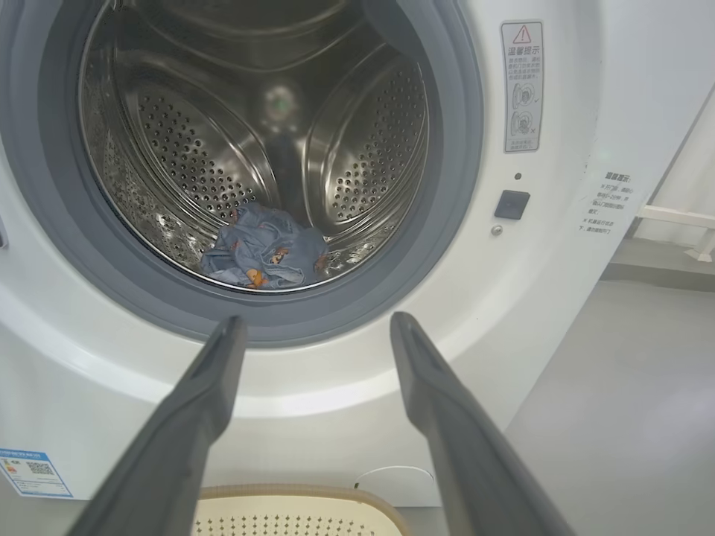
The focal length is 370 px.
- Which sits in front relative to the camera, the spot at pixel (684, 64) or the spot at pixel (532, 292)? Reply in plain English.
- The spot at pixel (684, 64), by the look of it.
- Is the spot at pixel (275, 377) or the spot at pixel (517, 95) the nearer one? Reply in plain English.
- Should be the spot at pixel (517, 95).
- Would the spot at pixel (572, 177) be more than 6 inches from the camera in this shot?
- yes
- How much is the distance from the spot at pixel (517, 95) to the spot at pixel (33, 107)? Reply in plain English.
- I'd say 12.2 inches.
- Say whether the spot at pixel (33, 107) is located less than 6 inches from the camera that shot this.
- no
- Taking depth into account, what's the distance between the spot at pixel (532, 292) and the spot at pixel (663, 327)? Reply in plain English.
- ~39.6 inches
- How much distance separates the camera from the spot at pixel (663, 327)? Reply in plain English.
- About 40.5 inches from the camera.
